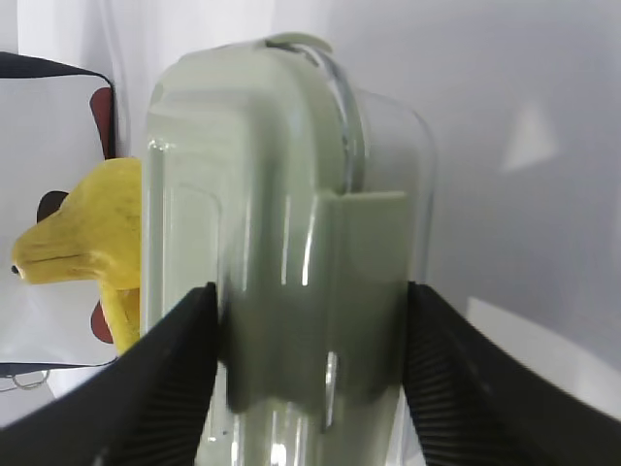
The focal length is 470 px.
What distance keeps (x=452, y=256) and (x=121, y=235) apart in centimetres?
17.2

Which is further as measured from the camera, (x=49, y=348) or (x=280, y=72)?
(x=49, y=348)

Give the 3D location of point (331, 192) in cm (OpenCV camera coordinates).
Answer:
(0.4, -0.5, 9.6)

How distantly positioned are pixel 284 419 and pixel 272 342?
1.7 cm

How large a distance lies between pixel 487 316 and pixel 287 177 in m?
0.081

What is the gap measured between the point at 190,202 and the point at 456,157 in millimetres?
82

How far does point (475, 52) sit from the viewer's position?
0.142 meters

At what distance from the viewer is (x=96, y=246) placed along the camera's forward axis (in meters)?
0.245

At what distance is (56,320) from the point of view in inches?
14.09

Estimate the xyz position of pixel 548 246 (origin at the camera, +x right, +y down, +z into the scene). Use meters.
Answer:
(0.063, 0.008, 0.127)

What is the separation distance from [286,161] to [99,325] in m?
0.336

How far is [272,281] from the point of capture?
102 millimetres

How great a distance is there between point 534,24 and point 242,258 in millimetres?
99

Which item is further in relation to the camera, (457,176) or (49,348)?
(49,348)

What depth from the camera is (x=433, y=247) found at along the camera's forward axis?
158mm

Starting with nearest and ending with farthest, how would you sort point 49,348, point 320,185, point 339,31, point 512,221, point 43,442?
point 43,442 → point 320,185 → point 512,221 → point 339,31 → point 49,348

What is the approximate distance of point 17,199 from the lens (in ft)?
1.096

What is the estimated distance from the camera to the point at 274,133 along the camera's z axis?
10.1 cm

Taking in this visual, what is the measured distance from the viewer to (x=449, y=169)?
15.1cm

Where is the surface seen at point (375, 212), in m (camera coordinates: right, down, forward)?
(0.013, -0.001, 0.100)

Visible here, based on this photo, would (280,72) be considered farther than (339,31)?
No

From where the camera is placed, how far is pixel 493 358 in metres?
0.083

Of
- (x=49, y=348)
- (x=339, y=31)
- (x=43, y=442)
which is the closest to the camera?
(x=43, y=442)
